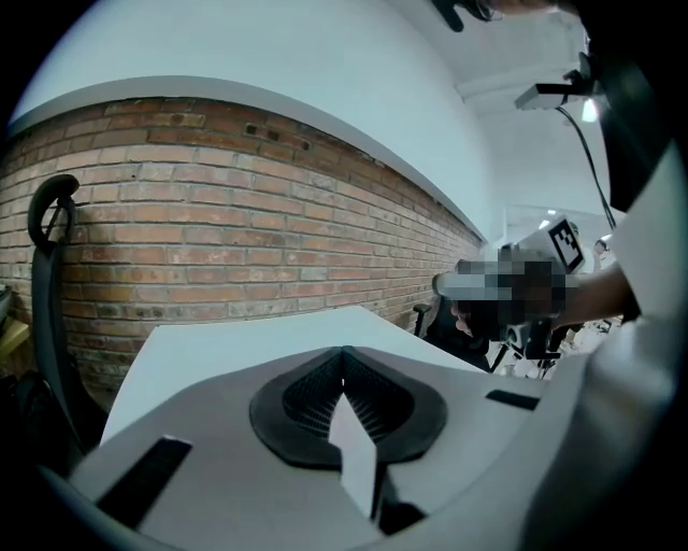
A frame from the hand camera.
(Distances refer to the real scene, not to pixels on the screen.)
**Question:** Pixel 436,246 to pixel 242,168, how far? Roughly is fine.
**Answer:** Measured point to point, pixel 436,246 and pixel 242,168 are 52 in apart.

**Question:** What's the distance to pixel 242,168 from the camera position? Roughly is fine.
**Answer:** The estimated depth of pixel 242,168 from the camera is 15 in.

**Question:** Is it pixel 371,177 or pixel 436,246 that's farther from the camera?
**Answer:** Of pixel 371,177 and pixel 436,246, the more distant from the viewpoint is pixel 436,246.

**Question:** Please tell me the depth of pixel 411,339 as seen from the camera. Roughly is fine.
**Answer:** The camera is separated from pixel 411,339 by 19 in.

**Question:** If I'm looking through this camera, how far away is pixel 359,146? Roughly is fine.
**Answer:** The distance from the camera to pixel 359,146 comes out to 21 in.

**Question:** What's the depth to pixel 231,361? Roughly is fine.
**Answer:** The distance between the lens and pixel 231,361 is 12 in.

